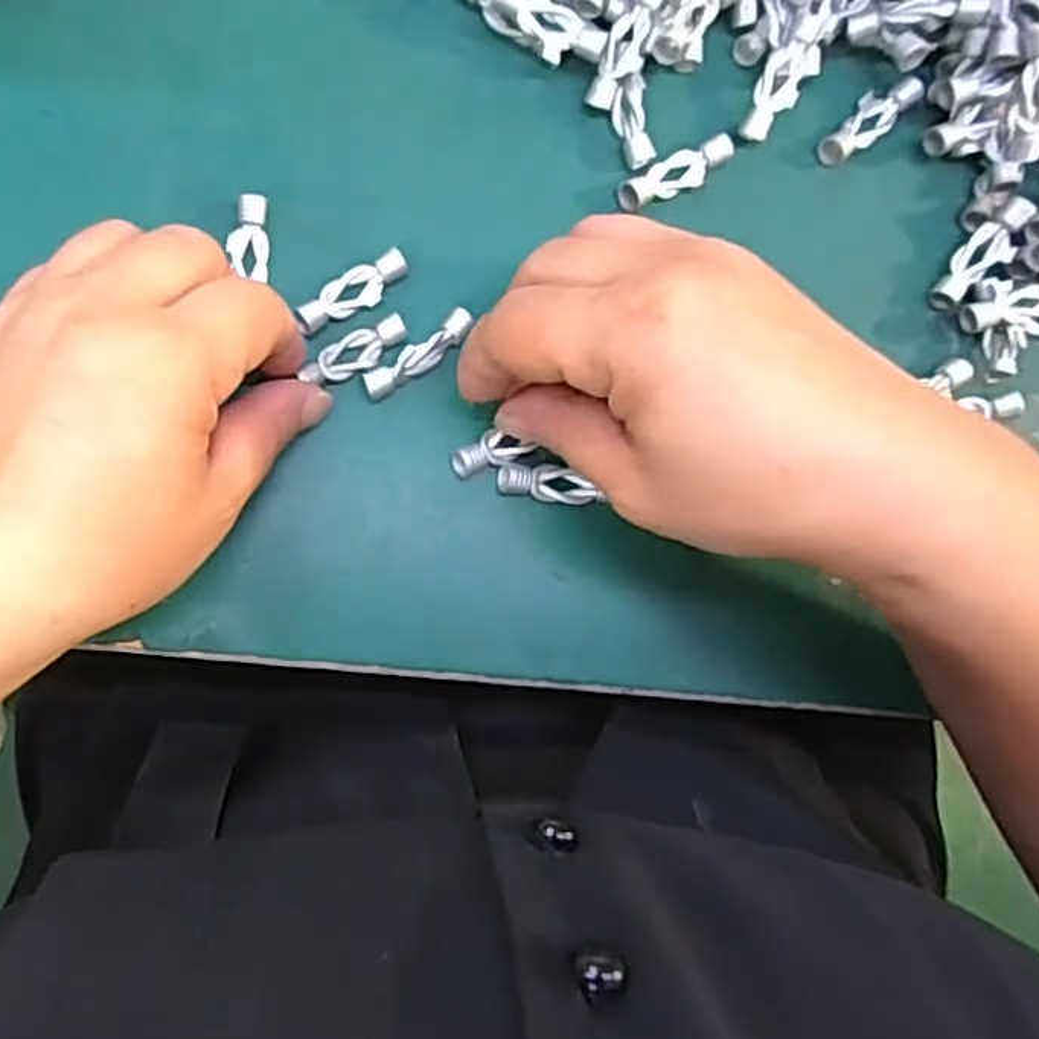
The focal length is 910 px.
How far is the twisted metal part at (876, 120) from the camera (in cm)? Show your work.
Edges: (824, 165), (914, 76)
Actual size ≈ 4.0 cm
Size in the image = √((914 − 824)² + (165 − 76)²) = 127 px
Depth = focal length × actual size / size in the image = 910 × 4.0 / 127 = 28.7 cm
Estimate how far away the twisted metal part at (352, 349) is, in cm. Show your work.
Edges: (300, 378), (405, 325)
Actual size ≈ 3.5 cm
Size in the image = √((405 − 300)² + (378 − 325)²) = 118 px
Depth = focal length × actual size / size in the image = 910 × 3.5 / 118 = 27.0 cm
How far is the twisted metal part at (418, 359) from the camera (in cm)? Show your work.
Edges: (367, 394), (473, 318)
Actual size ≈ 3.9 cm
Size in the image = √((473 − 367)² + (394 − 318)²) = 130 px
Depth = focal length × actual size / size in the image = 910 × 3.9 / 130 = 27.3 cm
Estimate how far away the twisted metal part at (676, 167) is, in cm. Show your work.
Edges: (617, 198), (734, 151)
Actual size ≈ 4.0 cm
Size in the image = √((734 − 617)² + (198 − 151)²) = 126 px
Depth = focal length × actual size / size in the image = 910 × 4.0 / 126 = 28.9 cm
